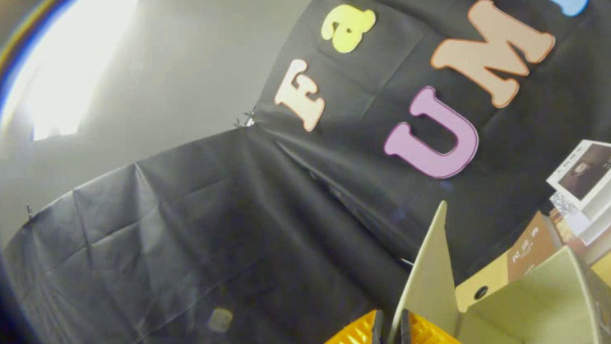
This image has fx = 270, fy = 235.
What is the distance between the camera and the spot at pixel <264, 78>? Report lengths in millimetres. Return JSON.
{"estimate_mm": 1557}
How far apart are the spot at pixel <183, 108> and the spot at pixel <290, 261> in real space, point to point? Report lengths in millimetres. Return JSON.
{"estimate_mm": 1268}
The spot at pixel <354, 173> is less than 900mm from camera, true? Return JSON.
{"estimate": false}
